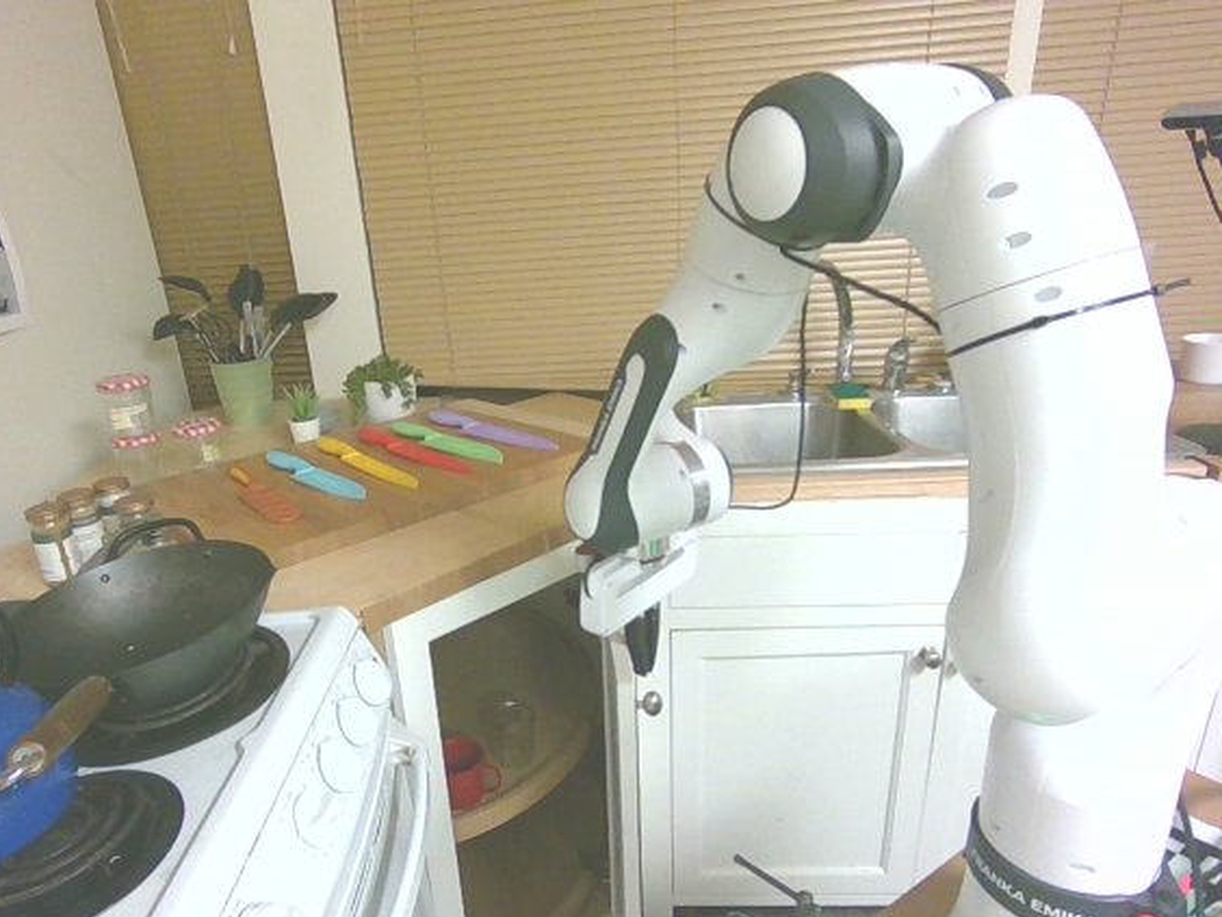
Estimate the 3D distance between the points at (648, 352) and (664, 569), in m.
0.365
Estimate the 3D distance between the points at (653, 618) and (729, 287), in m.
0.475
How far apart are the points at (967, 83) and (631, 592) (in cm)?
60.0
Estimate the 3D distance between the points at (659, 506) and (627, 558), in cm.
15.4
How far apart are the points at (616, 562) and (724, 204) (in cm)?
43.1
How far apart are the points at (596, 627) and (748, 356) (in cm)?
36.9
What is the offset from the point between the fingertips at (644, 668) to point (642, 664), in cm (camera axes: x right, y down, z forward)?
-0.5, -0.8, -1.4
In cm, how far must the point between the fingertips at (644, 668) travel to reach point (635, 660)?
2.0
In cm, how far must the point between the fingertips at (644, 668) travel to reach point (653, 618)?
7.3
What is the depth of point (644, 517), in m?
0.849
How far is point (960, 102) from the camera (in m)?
0.556
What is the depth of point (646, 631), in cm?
105.7
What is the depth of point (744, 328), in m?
0.721
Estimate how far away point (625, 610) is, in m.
1.001
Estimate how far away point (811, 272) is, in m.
0.695
